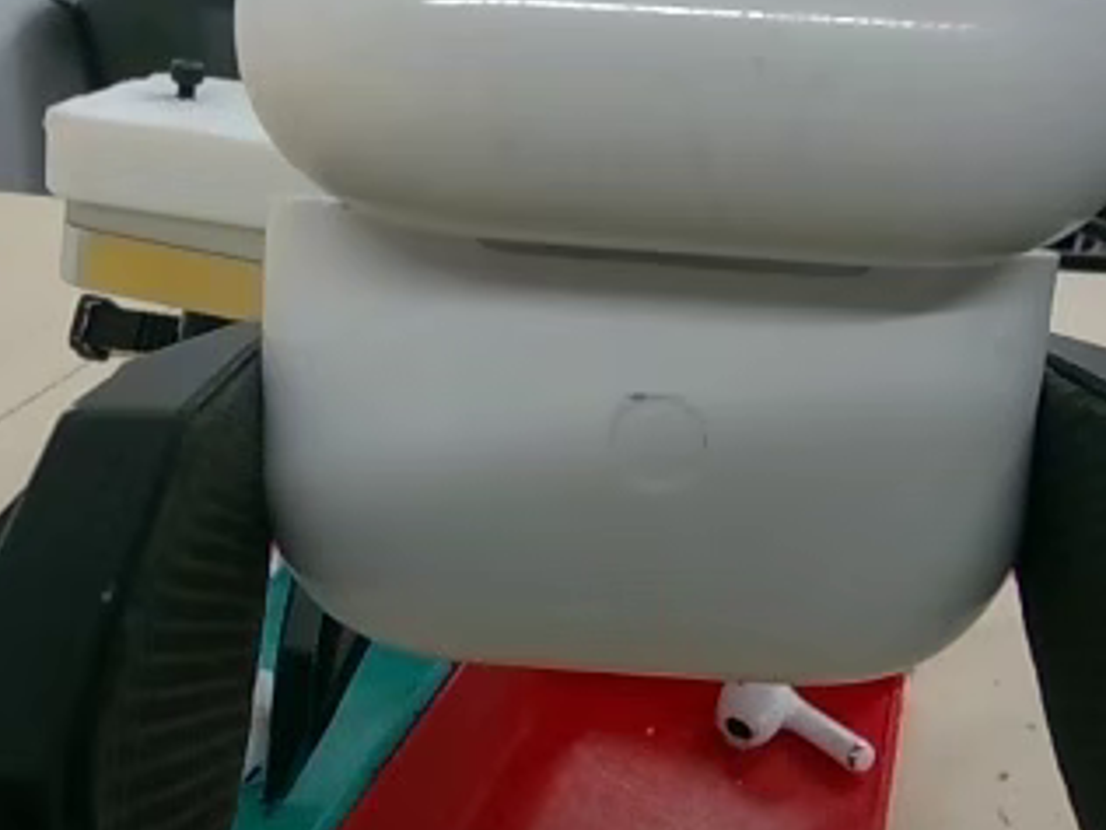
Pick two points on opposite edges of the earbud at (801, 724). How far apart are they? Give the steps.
Physical span: about 3.3 cm
Endpoints: (720, 708), (861, 737)
Span in the image = sqrt((861 - 720)^2 + (737 - 708)^2) = 144 px
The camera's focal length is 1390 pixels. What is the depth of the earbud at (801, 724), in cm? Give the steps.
Distance from the camera = focal length * physical span / span in the image = 1390 * 3.3 / 144 = 31.9 cm
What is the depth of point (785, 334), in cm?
8.3
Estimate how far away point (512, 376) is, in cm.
8.4
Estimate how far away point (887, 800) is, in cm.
30.3
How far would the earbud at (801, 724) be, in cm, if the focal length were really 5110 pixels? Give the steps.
Distance from the camera = focal length * physical span / span in the image = 5110 * 3.3 / 144 = 117.1 cm
